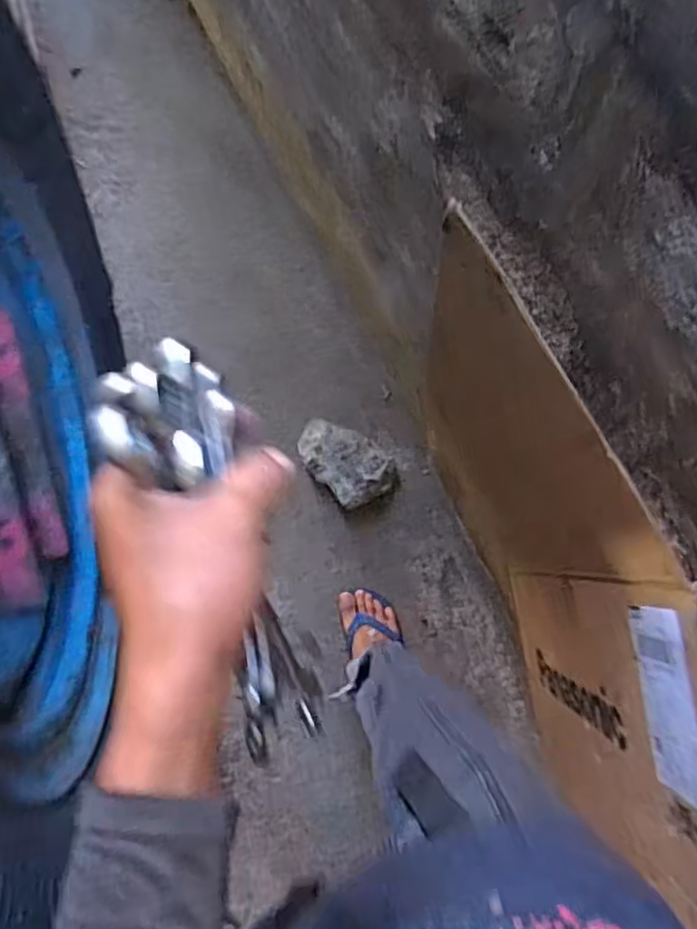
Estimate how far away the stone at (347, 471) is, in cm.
135.3
